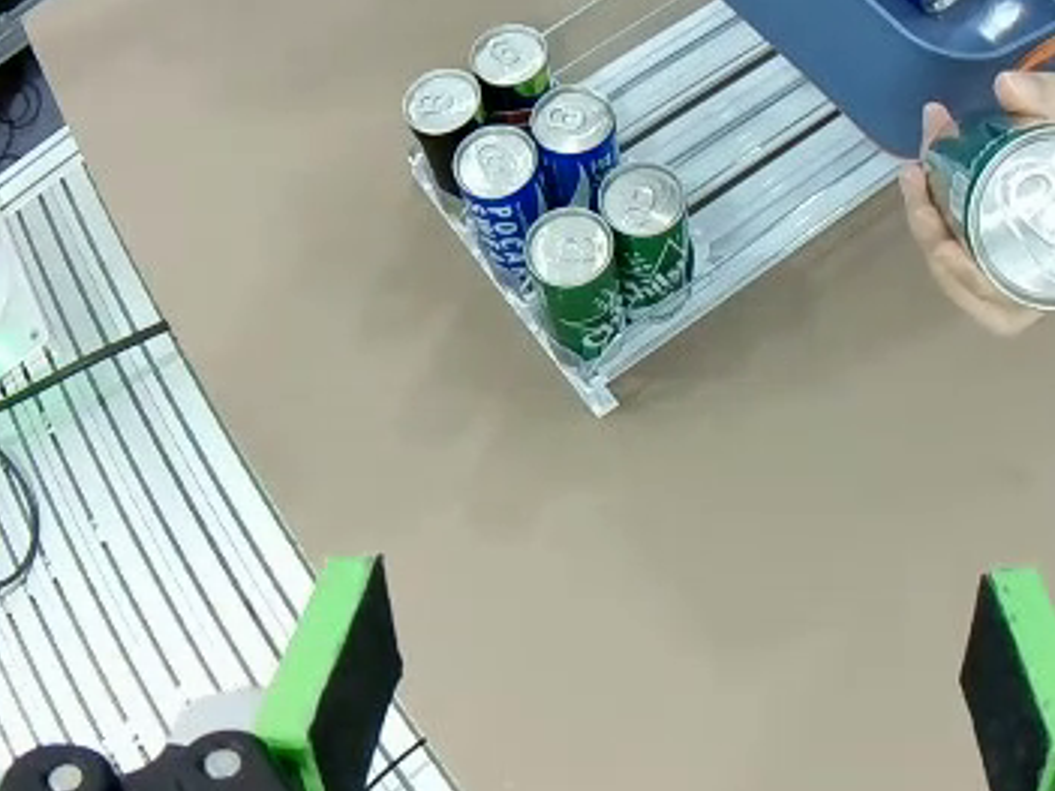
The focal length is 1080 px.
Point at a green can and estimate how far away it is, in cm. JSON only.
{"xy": [575, 254], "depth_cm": 61.8}
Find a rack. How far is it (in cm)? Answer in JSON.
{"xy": [773, 169], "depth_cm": 79.3}
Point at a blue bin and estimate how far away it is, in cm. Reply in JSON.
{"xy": [888, 58], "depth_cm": 55.1}
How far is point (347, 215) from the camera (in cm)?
79.9
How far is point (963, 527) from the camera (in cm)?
67.9
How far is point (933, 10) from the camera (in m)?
0.619
